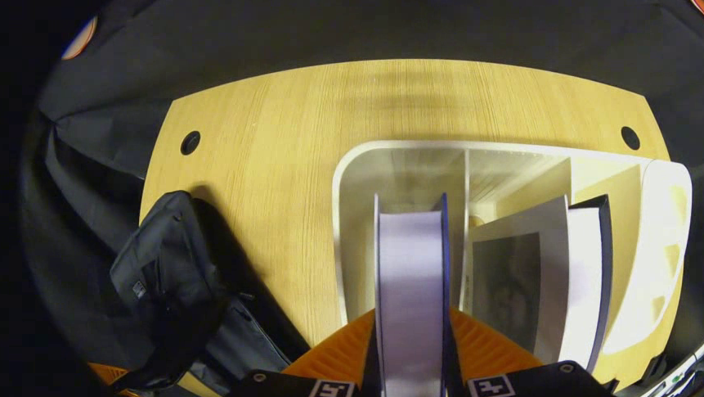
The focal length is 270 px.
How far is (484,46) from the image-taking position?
0.986ft

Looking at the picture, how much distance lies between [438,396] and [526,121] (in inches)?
16.43

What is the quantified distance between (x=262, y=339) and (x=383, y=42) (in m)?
0.508

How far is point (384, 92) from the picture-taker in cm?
38.5

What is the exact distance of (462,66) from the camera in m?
0.365

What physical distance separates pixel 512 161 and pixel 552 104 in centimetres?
30.2

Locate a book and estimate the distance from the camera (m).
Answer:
(409,286), 0.129 m

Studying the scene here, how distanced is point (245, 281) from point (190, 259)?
0.091 m

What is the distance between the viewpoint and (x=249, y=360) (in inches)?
11.68

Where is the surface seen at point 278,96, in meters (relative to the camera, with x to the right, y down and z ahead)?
(-0.140, -0.205, 0.427)

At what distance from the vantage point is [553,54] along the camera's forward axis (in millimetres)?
262

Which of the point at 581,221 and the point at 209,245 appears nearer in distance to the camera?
the point at 581,221

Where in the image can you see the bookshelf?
(663, 229)

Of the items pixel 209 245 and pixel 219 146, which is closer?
pixel 209 245

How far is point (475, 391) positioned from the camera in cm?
5.3

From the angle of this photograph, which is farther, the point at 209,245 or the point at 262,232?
the point at 262,232

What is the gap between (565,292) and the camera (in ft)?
0.280

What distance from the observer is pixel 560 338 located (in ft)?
0.259

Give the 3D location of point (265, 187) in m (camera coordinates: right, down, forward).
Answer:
(-0.138, -0.019, 0.398)
